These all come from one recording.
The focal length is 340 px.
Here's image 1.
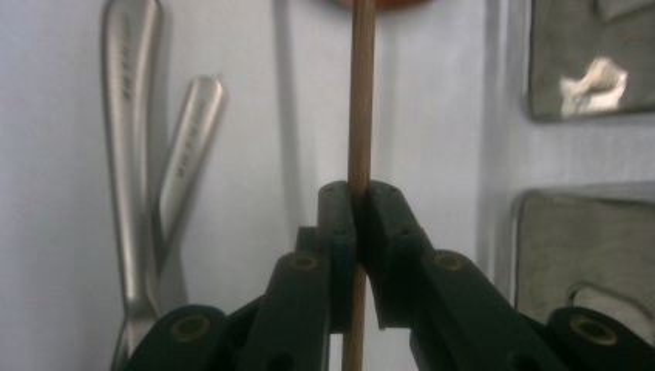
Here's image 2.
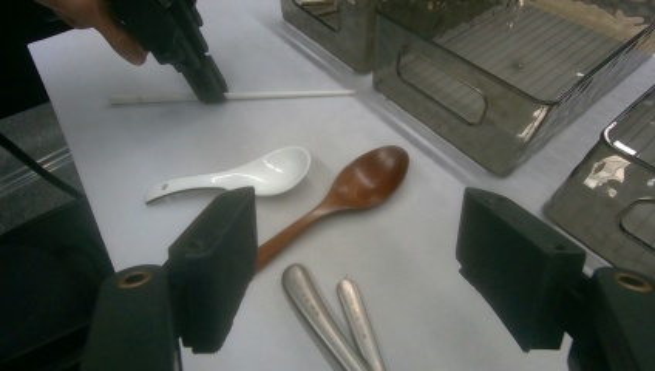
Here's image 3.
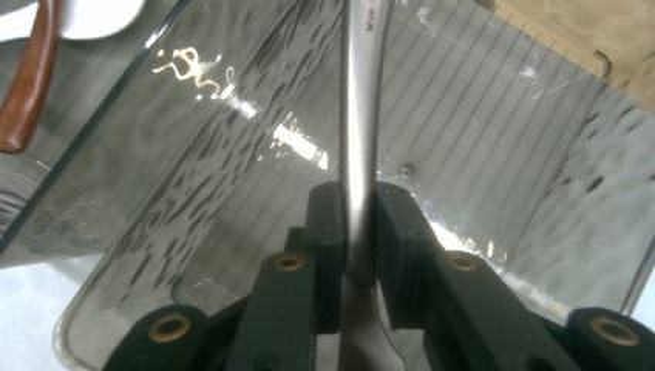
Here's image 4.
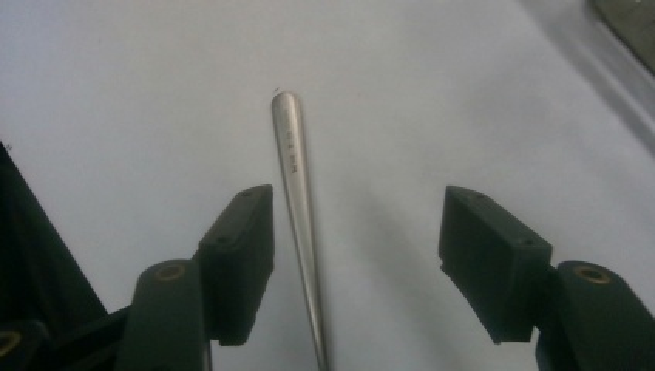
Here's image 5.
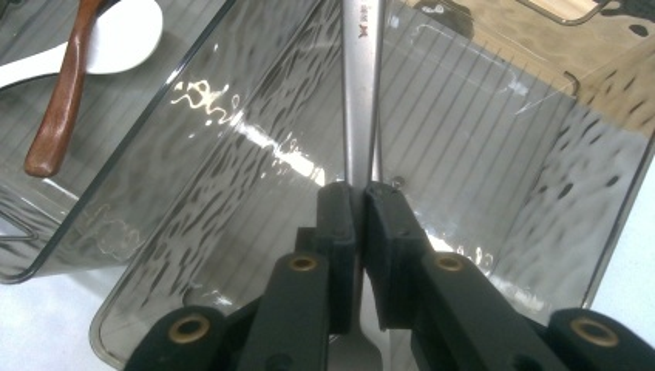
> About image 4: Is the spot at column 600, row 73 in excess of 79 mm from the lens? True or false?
true
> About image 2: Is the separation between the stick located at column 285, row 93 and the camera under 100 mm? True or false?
false
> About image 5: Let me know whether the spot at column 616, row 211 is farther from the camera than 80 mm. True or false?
true
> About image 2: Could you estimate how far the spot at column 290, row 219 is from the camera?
249 mm
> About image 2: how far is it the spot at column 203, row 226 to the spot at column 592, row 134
324 mm
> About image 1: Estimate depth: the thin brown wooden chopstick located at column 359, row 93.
85 mm
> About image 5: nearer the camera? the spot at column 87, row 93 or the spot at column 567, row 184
the spot at column 567, row 184
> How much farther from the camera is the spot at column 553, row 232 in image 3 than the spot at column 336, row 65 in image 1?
29 mm
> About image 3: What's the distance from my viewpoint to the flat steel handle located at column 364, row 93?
86 mm
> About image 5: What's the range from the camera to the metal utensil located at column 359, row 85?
81 mm
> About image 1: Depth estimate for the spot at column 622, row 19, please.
117 mm
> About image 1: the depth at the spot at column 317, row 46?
135 mm
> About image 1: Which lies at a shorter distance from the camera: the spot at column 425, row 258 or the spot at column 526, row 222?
the spot at column 425, row 258
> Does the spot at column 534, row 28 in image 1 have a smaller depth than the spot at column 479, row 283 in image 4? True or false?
false
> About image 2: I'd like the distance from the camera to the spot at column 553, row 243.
70 mm
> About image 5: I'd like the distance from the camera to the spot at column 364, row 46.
79 mm
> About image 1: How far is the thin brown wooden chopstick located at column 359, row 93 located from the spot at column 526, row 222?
120 mm
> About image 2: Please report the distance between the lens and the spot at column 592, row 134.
277 mm
